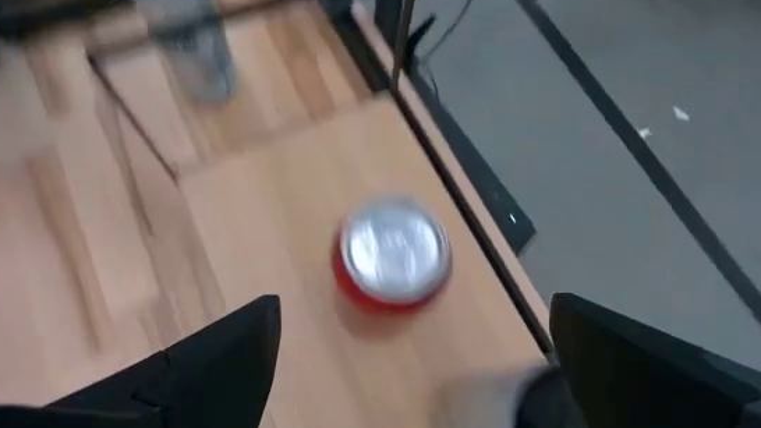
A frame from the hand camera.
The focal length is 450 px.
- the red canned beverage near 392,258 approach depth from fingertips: 0.114 m
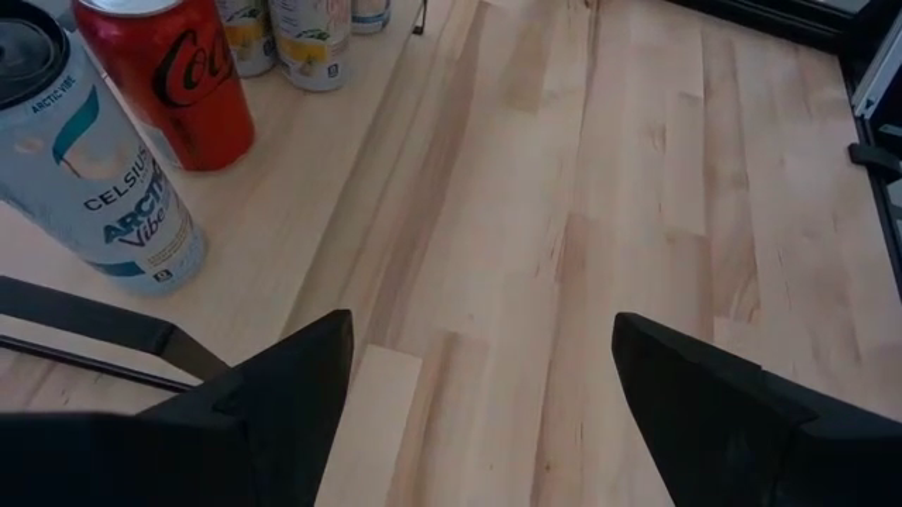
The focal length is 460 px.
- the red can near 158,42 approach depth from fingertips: 0.151 m
